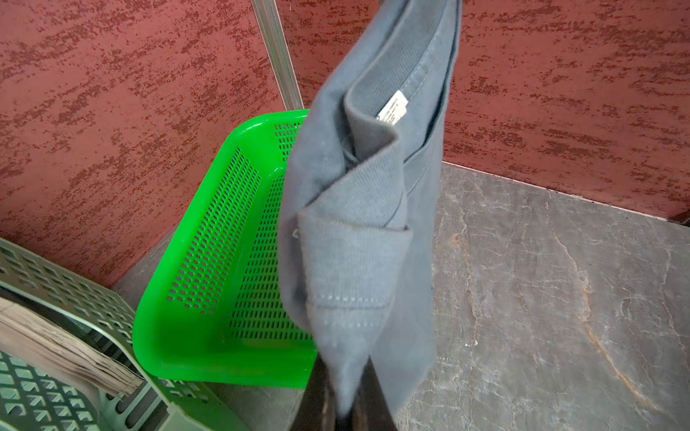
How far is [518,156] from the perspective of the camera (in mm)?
424

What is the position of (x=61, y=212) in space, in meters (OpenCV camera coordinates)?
(-0.386, -0.002, 0.332)

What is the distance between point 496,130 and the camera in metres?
0.41

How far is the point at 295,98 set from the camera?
598 millimetres

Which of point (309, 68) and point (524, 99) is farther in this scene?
point (309, 68)

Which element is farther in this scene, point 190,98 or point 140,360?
point 190,98

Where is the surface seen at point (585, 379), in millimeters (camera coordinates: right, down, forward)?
(244, 155, 242)

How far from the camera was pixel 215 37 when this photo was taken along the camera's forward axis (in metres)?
0.42

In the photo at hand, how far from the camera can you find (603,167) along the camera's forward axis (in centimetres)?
36.8

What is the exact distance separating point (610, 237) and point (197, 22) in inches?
26.70

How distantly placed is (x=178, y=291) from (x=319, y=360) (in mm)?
275

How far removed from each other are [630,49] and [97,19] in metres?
0.64

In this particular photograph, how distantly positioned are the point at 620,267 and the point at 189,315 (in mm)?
526

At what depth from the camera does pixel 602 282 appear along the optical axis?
0.953 feet

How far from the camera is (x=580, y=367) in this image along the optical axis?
247 mm

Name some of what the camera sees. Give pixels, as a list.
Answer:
- cloth (358,242)
- basket (224,355)

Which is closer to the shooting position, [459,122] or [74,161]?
[74,161]

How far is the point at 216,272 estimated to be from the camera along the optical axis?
34.3 cm
